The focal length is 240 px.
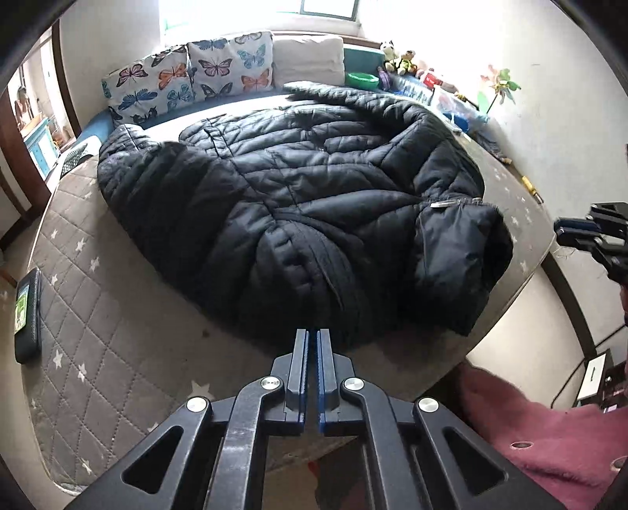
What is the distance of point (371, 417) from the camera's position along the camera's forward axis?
0.062 m

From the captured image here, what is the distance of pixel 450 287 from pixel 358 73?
8.255 feet

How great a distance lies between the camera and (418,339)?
0.244 meters

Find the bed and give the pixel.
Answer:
(98,322)

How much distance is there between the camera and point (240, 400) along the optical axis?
6.8 centimetres

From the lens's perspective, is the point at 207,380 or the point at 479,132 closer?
the point at 207,380

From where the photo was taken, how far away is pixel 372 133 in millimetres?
392

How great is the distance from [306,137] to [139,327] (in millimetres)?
380

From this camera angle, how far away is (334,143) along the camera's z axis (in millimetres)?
357

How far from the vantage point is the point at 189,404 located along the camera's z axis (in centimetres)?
6.3

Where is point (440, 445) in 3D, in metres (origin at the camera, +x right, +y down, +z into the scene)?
(0.036, 0.049, 0.047)

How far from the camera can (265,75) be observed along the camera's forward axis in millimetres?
1381

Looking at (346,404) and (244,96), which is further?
(244,96)

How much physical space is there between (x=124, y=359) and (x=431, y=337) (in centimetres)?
36.2

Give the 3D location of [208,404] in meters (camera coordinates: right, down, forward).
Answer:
(-0.034, 0.043, 0.065)

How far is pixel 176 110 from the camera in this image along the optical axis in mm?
1261

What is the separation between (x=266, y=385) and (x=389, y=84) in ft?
8.715

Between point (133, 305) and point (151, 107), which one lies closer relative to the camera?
point (133, 305)

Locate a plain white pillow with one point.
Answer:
(308, 59)
